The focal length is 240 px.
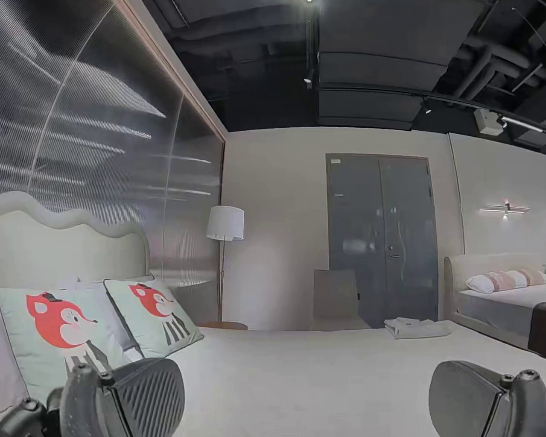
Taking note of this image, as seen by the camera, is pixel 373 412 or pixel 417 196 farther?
pixel 417 196

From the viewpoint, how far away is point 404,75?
79.53 inches

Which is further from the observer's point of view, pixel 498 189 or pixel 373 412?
pixel 498 189

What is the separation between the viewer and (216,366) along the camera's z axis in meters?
0.782

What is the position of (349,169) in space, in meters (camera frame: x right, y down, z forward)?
(0.975, -0.648, 3.006)

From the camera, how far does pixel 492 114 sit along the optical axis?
8.542 feet

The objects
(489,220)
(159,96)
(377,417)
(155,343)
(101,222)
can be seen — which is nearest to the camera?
(377,417)

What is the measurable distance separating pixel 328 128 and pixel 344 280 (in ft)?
7.093

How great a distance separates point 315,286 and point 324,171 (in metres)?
1.633

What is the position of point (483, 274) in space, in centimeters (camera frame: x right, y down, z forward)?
(256.6, 62.9, 215.9)

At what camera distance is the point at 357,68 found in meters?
2.072

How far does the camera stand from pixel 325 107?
2.825m

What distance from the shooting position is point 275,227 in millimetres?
2981

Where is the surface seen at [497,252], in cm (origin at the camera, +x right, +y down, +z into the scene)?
(312.7, 38.5, 239.0)

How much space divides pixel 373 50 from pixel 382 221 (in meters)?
1.977

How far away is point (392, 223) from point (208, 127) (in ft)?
8.435

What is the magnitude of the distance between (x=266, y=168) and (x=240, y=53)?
5.687 feet

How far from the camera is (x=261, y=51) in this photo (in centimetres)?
290.3

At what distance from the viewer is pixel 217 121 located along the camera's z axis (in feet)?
9.824

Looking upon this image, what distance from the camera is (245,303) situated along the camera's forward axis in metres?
2.813

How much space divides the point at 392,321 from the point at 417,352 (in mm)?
369

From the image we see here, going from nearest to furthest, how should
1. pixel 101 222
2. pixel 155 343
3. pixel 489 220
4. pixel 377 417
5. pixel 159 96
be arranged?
pixel 377 417
pixel 155 343
pixel 101 222
pixel 159 96
pixel 489 220

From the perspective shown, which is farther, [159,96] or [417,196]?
[417,196]
